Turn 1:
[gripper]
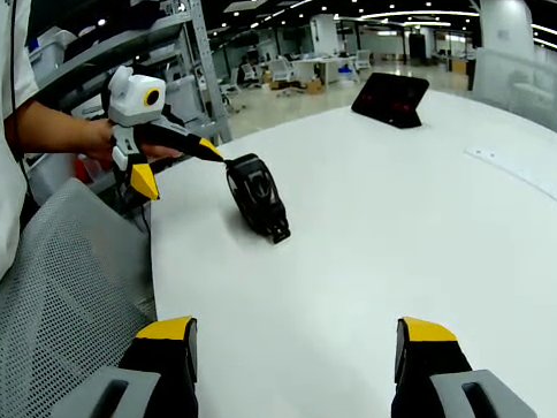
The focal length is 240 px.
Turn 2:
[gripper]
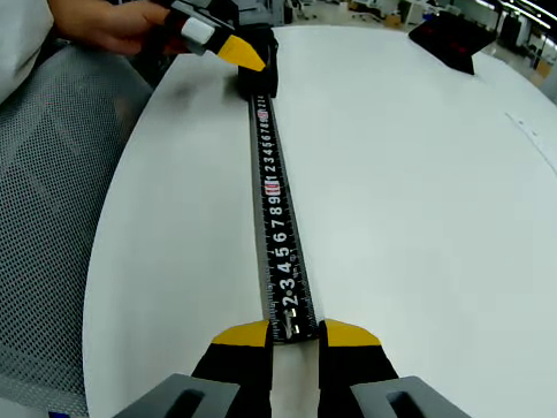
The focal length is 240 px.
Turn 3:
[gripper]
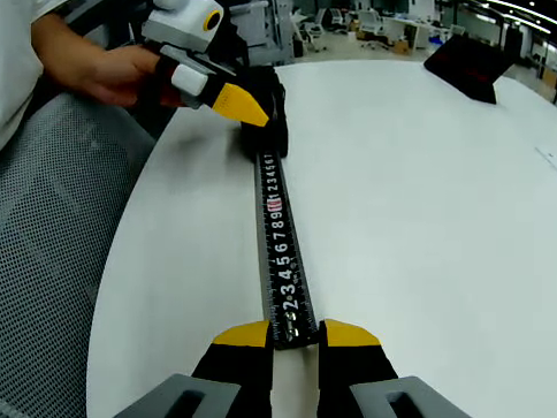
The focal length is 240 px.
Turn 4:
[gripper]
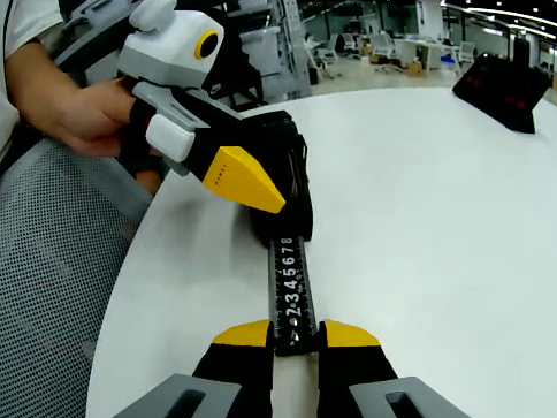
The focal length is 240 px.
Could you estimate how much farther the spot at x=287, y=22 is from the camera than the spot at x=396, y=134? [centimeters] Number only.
42.5
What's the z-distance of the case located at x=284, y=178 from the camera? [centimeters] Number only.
15.7
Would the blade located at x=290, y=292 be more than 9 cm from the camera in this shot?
Yes.
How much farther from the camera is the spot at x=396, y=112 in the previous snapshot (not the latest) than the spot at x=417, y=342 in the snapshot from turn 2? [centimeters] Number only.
18.0
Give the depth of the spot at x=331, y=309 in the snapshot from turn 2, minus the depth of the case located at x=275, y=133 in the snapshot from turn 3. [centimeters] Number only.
-8.6
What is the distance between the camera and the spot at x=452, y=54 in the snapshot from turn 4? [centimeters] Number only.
312.1
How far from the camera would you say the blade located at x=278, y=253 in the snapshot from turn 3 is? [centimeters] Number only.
14.3
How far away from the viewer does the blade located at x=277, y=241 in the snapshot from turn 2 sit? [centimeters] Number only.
14.4
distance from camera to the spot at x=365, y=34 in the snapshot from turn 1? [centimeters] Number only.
456.2
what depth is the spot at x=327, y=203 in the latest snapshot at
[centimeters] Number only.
20.5
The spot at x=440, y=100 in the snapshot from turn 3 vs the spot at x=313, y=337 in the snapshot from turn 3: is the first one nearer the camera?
No.
